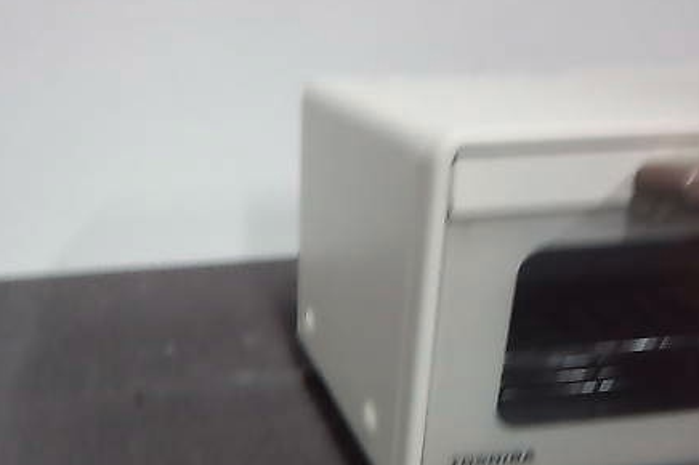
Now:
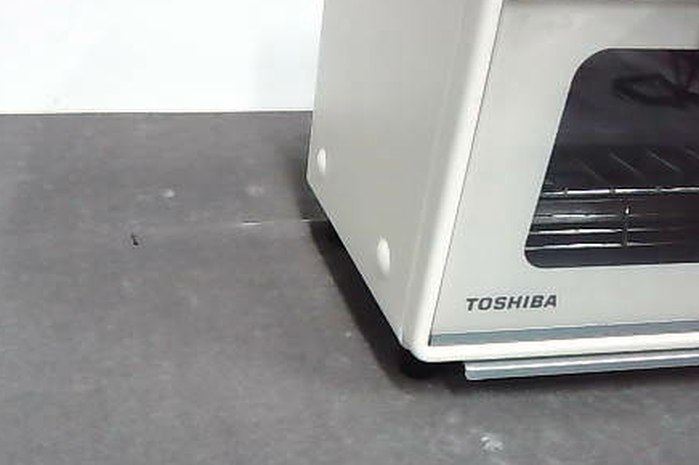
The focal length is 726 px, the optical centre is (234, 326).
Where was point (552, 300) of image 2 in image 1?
[530, 456]
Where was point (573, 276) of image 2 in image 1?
[547, 433]
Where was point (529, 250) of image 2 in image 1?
[502, 413]
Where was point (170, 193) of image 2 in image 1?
[171, 348]
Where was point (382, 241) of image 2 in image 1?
[368, 401]
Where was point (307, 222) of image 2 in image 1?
[300, 370]
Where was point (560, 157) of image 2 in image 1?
[518, 332]
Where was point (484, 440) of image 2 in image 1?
out of view
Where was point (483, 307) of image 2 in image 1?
out of view
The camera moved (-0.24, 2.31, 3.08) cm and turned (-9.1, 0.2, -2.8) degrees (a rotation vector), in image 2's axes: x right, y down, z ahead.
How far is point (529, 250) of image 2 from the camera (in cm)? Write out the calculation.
Match in image 1: (502, 413)
Lens distortion: small
Corrected for the turn = (502, 413) rotated by (9.1, -0.2, 2.8) degrees = (495, 310)
Parallax in y = 310 - 250 = 60 px
Pixels from centre = 310 - 326 = -16 px
Depth = (focal length × move down - pixels from centre × move ahead) / parallax = (726 × 2.31 - (-16) × 3.08) / 60 = (1677.06 - (-49.28)) / 60 = 1726.34 / 60 = 28.8 cm
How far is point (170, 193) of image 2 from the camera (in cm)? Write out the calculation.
Match in image 1: (171, 348)
Lens distortion: small
Corrected for the turn = (171, 348) rotated by (9.1, -0.2, 2.8) degrees = (170, 229)
Parallax in y = 229 - 193 = 36 px
Pixels from centre = 229 - 326 = -97 px
Depth = (focal length × move down - pixels from centre × move ahead) / parallax = (726 × 2.31 - (-97) × 3.08) / 36 = (1677.06 - (-298.76)) / 36 = 1975.82 / 36 = 54.9 cm
